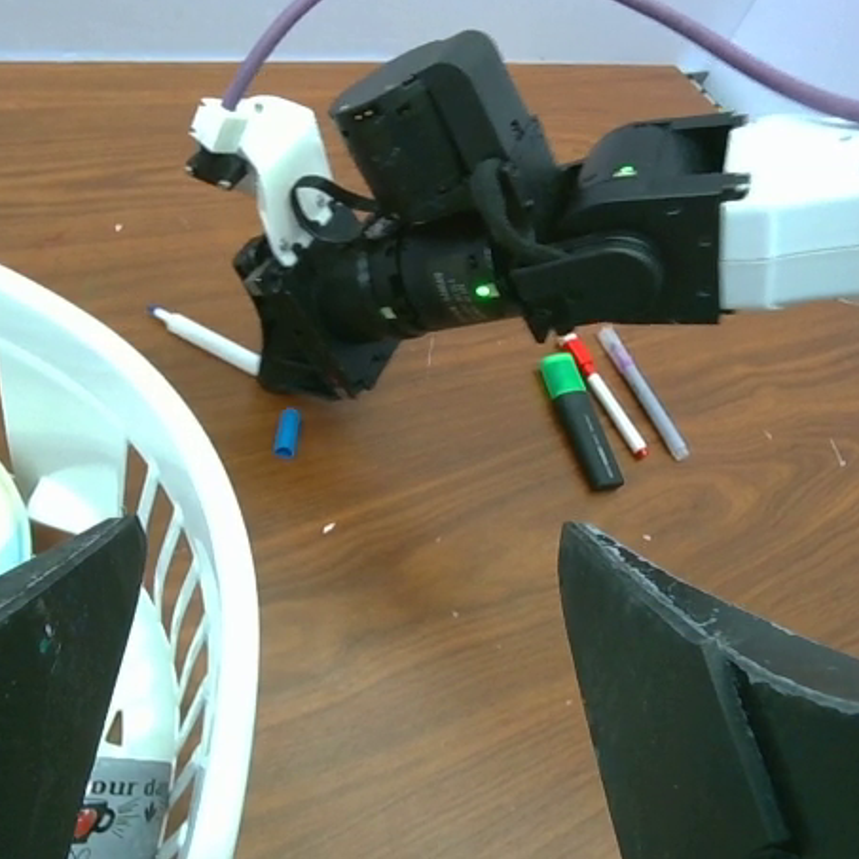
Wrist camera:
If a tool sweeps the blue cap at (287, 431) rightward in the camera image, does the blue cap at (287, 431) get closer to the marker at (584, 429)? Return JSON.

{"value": "yes"}

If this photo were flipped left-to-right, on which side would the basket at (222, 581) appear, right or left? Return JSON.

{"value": "right"}

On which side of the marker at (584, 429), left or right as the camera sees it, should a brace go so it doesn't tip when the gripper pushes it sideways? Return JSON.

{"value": "right"}

